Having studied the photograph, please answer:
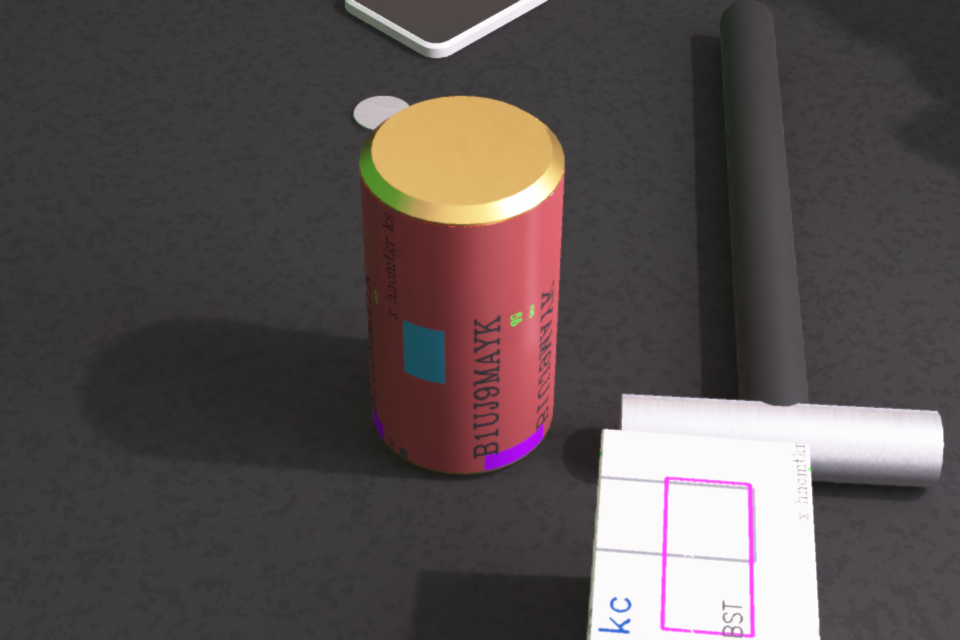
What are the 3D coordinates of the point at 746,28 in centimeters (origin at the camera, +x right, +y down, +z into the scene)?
(12.0, -13.1, 78.7)

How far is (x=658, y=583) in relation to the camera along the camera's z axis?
49.4cm

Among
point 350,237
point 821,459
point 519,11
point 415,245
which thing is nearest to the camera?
point 415,245

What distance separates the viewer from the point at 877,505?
612 mm

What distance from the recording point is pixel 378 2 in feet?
2.734

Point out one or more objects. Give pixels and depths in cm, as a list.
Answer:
- hammer (777, 304): 65.1 cm
- can (462, 281): 55.5 cm

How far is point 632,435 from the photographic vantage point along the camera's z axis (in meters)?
0.537

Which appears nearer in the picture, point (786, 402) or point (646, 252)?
point (786, 402)

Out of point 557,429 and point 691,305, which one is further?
point 691,305

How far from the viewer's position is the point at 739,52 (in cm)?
77.6

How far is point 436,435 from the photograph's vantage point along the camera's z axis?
60.5cm

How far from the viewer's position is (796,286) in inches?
26.29

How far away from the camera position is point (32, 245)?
713mm

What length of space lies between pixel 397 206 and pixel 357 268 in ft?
0.531

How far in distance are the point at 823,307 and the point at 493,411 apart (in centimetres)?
16.3

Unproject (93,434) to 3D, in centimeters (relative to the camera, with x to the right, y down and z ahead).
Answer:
(-14.0, 4.2, 63.6)

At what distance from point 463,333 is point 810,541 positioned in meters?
0.134

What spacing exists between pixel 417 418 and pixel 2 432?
156mm
